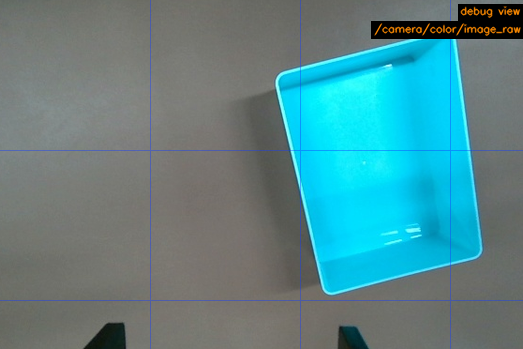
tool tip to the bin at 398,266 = 44.9 cm
